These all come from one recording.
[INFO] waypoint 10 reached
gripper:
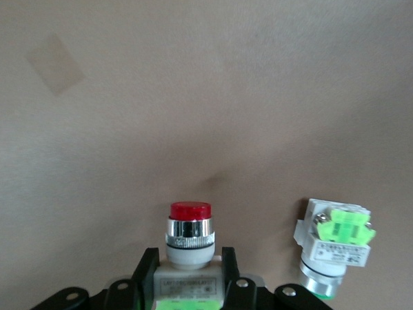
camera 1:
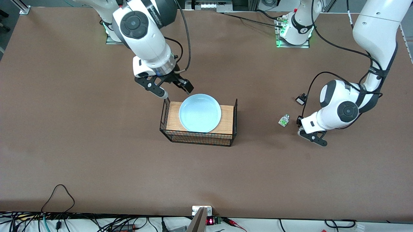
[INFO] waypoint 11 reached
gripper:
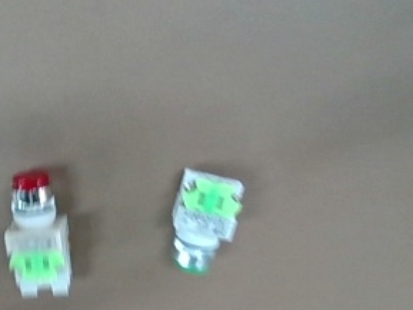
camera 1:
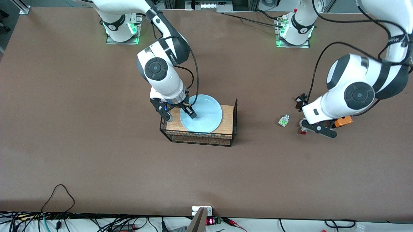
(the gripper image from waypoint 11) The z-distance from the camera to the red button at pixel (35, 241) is 0.342 metres.
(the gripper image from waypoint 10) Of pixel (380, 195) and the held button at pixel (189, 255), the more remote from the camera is pixel (380, 195).
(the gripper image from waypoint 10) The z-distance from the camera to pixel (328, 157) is 0.180 metres.
